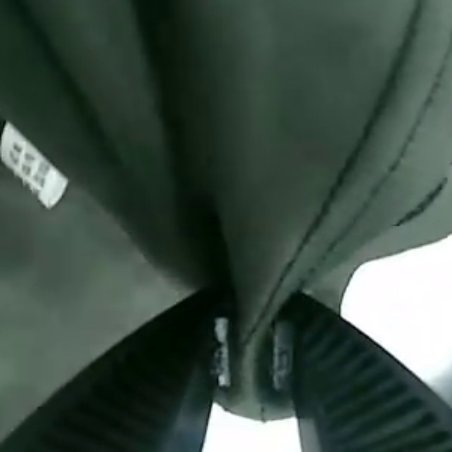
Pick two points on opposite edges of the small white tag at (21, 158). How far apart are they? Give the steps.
Physical size ≈ 1.9 cm
Opposite edges: (0, 137), (61, 198)
Size in pixels = √((61 - 0)² + (198 - 137)²) = 86 px
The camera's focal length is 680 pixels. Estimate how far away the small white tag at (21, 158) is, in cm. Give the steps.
Distance from the camera = focal length × physical size / size in pixels = 680 × 1.9 / 86 = 15.0 cm
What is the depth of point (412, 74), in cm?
13.3
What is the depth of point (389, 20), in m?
0.131
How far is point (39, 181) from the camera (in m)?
0.156
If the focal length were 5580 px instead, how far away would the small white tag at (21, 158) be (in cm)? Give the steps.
Distance from the camera = focal length × physical size / size in pixels = 5580 × 1.9 / 86 = 123.3 cm
